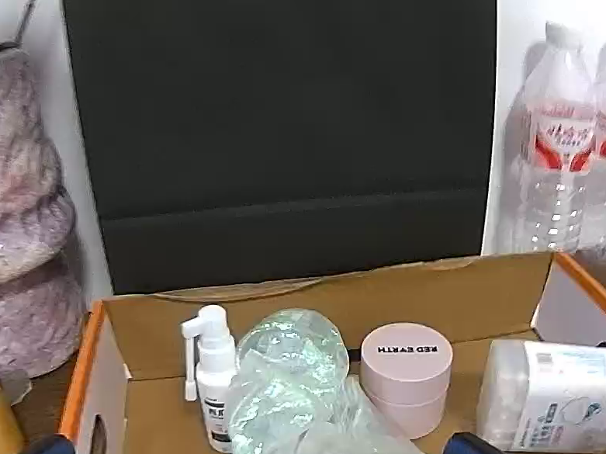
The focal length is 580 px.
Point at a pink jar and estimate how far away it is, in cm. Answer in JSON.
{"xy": [405, 362], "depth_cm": 32.6}
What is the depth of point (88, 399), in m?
0.31
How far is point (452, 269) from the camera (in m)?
0.38
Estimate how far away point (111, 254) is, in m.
0.36
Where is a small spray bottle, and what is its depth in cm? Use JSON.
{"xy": [207, 330], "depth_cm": 30.1}
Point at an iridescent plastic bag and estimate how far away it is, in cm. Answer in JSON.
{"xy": [310, 438], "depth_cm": 27.6}
